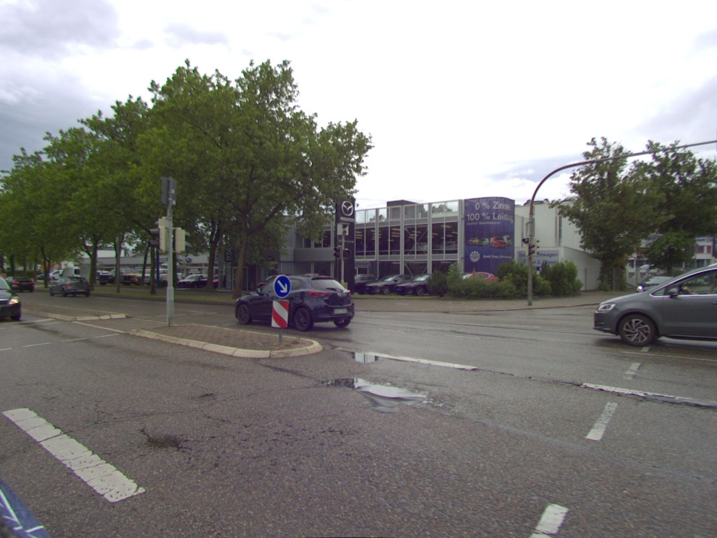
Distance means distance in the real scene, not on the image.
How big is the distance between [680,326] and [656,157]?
3912 cm

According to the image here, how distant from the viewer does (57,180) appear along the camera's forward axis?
2775 cm

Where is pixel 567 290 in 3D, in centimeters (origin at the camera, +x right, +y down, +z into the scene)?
(1230, 126, 2655)

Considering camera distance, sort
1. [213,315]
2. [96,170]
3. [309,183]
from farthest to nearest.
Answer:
[96,170]
[309,183]
[213,315]

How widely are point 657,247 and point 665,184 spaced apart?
5.47 metres

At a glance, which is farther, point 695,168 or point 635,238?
point 695,168

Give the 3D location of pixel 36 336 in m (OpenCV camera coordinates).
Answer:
(-7.85, 1.59, 10.82)

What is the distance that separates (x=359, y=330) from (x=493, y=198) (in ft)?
71.3

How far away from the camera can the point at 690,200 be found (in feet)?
124

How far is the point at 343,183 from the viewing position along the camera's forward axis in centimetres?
2646

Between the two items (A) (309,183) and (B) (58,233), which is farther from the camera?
(B) (58,233)

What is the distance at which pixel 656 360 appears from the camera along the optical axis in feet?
29.4

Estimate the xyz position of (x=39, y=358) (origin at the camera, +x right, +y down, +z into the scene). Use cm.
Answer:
(-572, 157, 795)

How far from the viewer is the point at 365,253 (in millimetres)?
38785

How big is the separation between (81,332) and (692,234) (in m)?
47.6

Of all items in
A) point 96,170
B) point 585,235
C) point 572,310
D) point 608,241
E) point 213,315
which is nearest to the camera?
point 213,315

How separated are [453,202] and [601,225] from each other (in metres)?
10.4

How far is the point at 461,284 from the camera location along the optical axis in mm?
22974

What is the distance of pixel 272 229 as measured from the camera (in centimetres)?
3421

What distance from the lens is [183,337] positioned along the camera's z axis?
9639 millimetres

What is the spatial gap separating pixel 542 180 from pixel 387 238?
25.1 metres

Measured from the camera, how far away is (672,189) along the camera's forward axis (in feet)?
128
